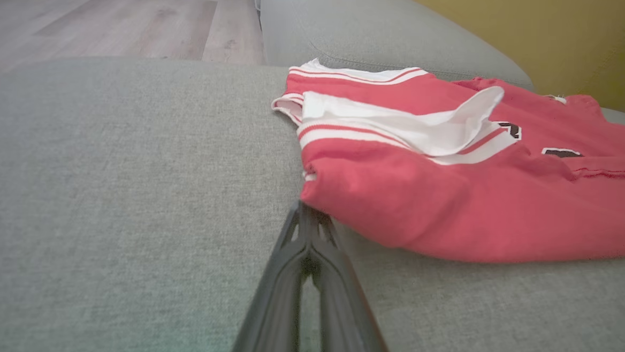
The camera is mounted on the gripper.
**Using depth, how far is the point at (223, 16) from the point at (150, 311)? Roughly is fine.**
1878mm

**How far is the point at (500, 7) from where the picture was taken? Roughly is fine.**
727mm

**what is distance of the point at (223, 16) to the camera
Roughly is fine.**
1595mm

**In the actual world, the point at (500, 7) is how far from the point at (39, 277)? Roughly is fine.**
1029mm

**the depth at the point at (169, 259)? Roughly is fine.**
106mm

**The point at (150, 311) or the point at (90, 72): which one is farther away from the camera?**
the point at (90, 72)

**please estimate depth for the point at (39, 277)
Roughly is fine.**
93mm

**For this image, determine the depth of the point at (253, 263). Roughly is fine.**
111mm

